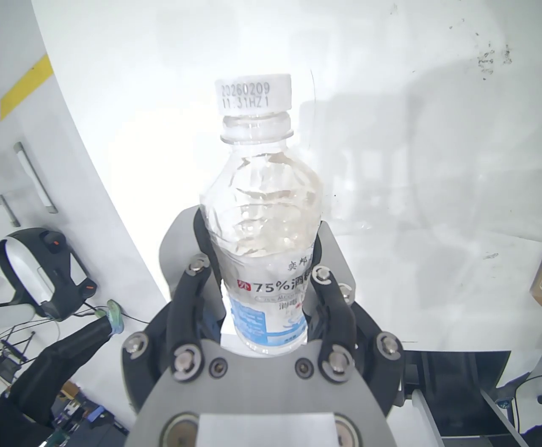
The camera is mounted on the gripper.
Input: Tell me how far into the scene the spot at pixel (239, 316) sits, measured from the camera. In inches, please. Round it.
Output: roughly 5 inches
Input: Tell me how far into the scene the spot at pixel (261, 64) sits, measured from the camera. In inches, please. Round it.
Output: roughly 6 inches
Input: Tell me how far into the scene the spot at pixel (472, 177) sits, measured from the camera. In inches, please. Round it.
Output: roughly 6 inches
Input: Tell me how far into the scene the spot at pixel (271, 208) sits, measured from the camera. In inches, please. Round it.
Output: roughly 3 inches
